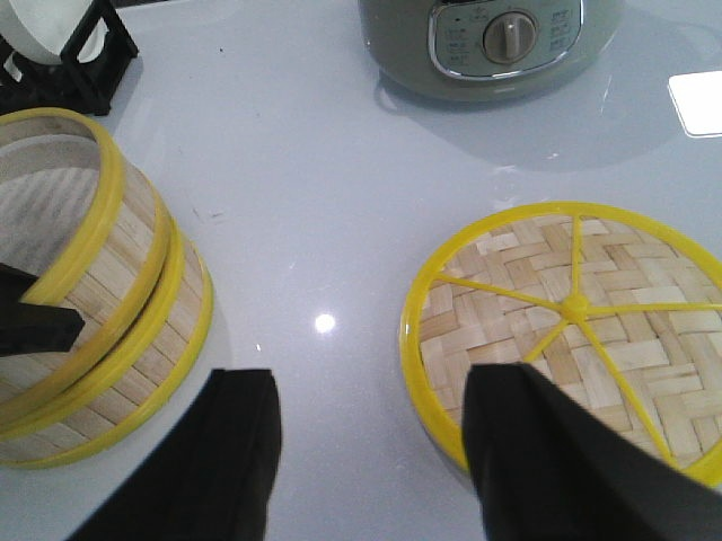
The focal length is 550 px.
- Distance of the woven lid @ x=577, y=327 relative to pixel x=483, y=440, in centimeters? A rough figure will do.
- 27 cm
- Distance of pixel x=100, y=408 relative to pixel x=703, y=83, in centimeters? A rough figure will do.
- 55 cm
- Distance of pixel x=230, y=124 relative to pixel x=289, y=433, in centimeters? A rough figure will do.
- 34 cm
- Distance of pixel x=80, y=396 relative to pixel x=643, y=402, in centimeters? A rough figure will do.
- 33 cm
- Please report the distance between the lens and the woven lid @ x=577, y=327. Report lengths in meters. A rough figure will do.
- 0.34 m
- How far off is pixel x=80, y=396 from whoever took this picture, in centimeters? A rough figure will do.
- 35 cm
